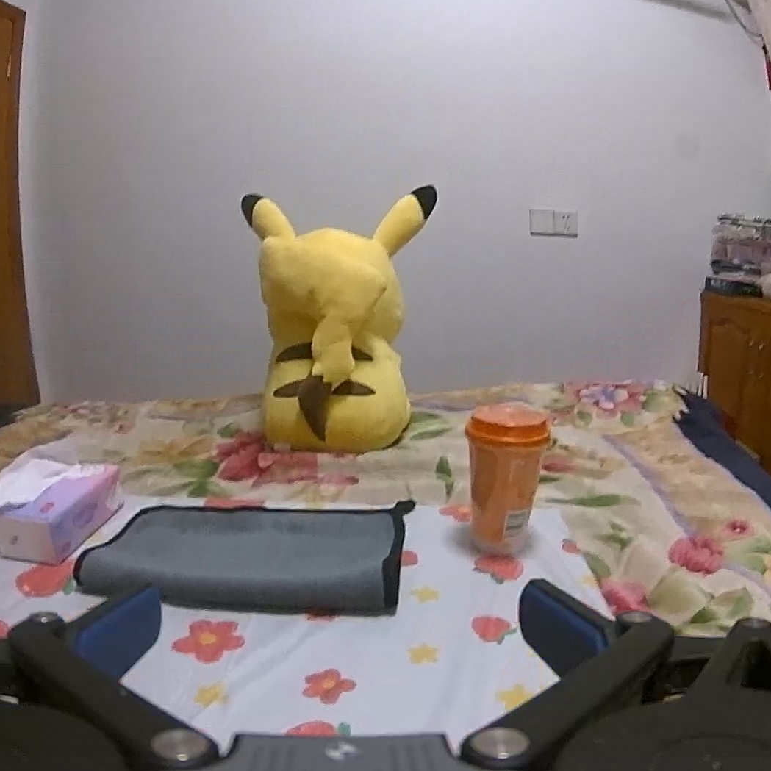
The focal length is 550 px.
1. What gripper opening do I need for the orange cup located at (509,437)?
65 millimeters.
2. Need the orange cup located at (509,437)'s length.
146 millimeters.
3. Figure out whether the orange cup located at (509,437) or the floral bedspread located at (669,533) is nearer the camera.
The orange cup.
